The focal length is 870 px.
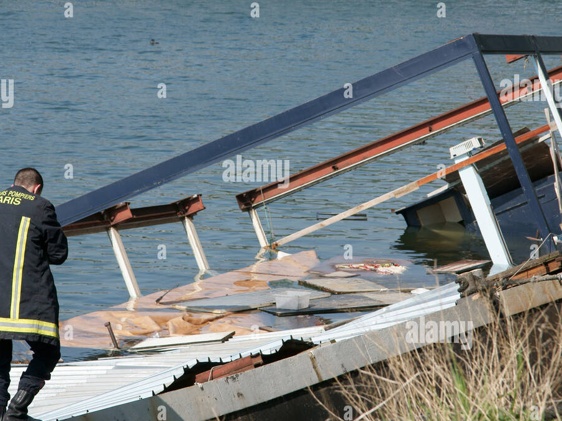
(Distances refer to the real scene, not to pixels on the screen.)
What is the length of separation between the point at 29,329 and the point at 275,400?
215 centimetres

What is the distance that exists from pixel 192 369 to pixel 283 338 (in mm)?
831

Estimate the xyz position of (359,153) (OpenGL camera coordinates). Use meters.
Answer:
(1.13, 0.82, -12.63)

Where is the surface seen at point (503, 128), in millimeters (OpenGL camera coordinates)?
(2171, 808, -8597)

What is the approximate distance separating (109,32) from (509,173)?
25367mm

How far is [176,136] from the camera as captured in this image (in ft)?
71.9

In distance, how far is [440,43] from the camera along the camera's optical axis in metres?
36.1

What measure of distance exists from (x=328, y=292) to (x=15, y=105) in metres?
16.6

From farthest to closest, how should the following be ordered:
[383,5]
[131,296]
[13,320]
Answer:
[383,5] > [131,296] > [13,320]

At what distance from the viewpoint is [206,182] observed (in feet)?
62.0

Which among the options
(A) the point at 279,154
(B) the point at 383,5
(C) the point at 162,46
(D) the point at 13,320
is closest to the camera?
(D) the point at 13,320

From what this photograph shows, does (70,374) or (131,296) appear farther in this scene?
(131,296)

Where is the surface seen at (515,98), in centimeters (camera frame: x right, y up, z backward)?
(315, 150, -1180)

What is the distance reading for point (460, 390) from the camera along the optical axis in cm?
533

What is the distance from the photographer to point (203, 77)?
29.0m

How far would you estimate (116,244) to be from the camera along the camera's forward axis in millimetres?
11674

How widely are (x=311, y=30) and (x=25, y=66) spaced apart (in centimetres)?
1339

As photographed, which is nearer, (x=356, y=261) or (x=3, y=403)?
(x=3, y=403)

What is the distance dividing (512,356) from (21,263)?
327 cm

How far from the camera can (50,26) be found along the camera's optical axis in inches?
1478

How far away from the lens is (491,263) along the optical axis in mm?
12428

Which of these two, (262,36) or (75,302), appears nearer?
(75,302)

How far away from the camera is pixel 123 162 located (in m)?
19.7
